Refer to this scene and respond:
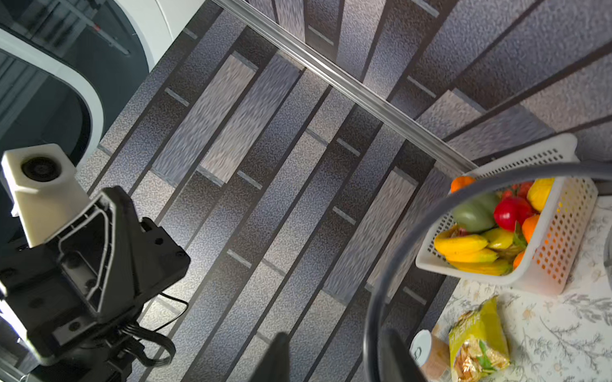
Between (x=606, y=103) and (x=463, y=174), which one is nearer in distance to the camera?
(x=606, y=103)

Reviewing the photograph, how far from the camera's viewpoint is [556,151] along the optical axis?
436 millimetres

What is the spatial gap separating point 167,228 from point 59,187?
53.9 centimetres

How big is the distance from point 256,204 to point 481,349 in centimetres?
56.2

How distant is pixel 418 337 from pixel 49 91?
8.815 feet

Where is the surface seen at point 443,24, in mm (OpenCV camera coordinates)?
(217, -244, 410)

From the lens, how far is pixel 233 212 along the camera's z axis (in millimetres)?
742

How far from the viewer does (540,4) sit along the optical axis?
299mm

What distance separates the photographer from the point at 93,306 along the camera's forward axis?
204 millimetres

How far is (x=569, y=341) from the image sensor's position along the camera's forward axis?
0.34 meters

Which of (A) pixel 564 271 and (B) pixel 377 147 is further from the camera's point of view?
(B) pixel 377 147

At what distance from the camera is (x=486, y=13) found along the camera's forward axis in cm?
35.1

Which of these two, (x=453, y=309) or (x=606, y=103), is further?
(x=453, y=309)

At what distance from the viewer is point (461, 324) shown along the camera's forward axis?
0.50 metres

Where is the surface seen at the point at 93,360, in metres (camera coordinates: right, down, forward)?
(-0.202, 0.151, 0.285)

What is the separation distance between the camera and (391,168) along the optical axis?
2.417ft

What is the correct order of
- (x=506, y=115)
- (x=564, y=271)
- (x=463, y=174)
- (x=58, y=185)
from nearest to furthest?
(x=58, y=185)
(x=564, y=271)
(x=506, y=115)
(x=463, y=174)

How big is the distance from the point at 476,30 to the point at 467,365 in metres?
0.50

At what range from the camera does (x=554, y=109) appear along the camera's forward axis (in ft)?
1.30

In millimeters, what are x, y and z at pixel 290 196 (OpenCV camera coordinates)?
(-37, 14, 741)

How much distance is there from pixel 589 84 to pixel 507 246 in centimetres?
27.3

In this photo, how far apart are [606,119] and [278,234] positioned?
66.1 centimetres

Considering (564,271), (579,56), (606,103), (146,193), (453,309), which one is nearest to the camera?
(579,56)
